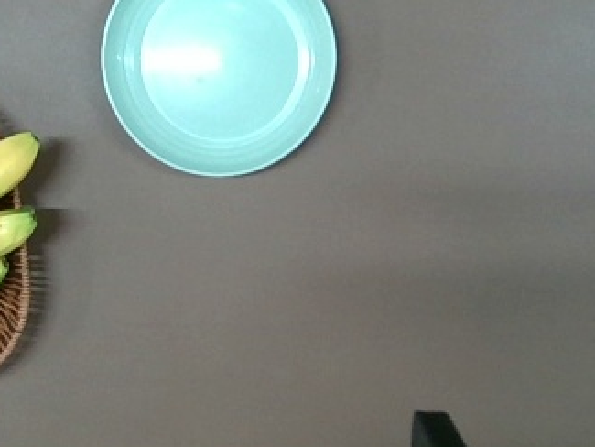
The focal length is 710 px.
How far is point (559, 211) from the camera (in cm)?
62.4
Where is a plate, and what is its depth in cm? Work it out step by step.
Location: (216, 44)
Opposite edges: (101, 57), (335, 57)
Size in pixels = 335 - 101 = 234 px
Physical size ~ 19.8 cm
Depth = focal length * physical size / size in pixels = 710 * 19.8 / 234 = 60.1 cm
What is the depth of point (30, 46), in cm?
62.7
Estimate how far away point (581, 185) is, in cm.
62.1
